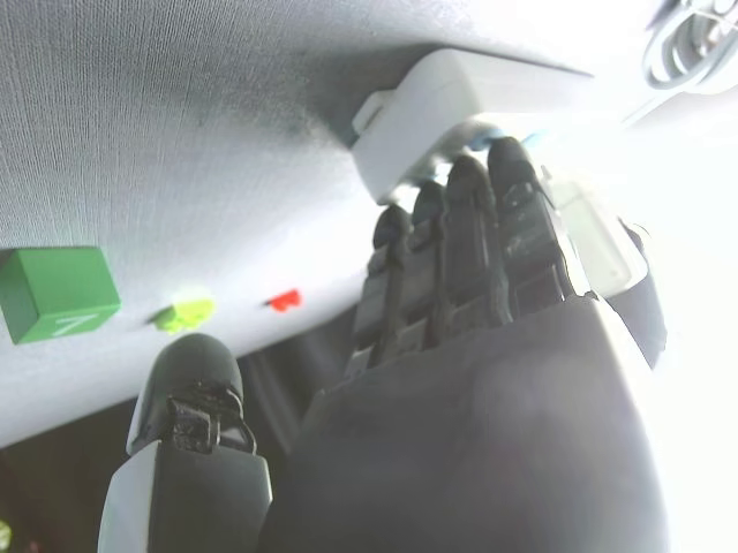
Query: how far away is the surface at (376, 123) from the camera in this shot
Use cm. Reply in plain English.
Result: The surface at (376, 123) sits 15.4cm from the camera.
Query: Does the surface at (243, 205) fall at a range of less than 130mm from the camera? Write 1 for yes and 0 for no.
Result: 0
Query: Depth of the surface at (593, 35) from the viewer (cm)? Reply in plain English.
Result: From the viewpoint of this photo, the surface at (593, 35) is 17.5cm away.
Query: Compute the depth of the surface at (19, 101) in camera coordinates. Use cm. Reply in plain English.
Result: From the lens, the surface at (19, 101) is about 8.4cm away.
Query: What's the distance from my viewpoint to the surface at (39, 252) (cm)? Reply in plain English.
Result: The z-distance from the camera to the surface at (39, 252) is 13.6cm.
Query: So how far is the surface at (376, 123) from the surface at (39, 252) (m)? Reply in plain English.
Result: A string stretched from the surface at (376, 123) to the surface at (39, 252) would measure 0.137m.
